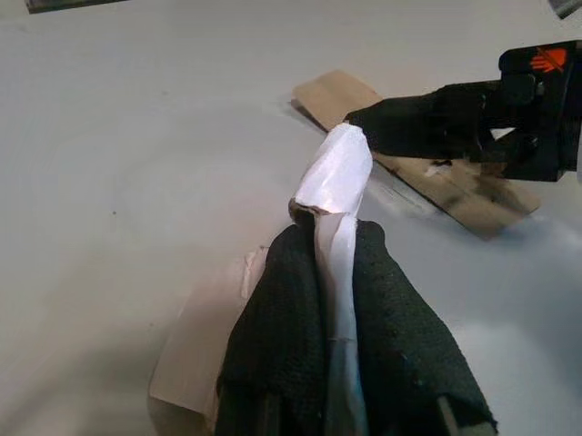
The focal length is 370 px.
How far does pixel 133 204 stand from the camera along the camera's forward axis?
191mm

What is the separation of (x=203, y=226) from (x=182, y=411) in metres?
0.08

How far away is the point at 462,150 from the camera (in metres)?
0.17

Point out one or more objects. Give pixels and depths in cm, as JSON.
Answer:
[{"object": "cardboard", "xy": [331, 94], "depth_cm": 28.2}]

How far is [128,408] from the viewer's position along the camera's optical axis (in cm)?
12.3

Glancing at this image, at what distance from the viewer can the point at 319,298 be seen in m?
0.07

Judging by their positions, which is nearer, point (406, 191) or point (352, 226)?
point (352, 226)

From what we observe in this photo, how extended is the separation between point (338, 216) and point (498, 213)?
163mm

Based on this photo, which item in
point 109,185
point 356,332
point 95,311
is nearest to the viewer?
point 356,332

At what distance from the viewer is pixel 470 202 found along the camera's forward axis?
8.12 inches

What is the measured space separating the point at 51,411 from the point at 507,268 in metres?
0.19

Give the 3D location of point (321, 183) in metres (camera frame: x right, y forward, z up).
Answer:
(0.006, 0.087, 0.008)

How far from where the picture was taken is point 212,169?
8.48 inches

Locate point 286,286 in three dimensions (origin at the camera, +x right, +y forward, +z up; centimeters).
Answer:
(-0.1, 6.6, -1.2)

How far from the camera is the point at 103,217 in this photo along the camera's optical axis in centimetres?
18.4

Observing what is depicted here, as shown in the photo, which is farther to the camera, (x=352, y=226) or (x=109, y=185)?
(x=109, y=185)

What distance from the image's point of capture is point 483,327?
151 mm

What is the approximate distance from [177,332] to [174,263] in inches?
1.36
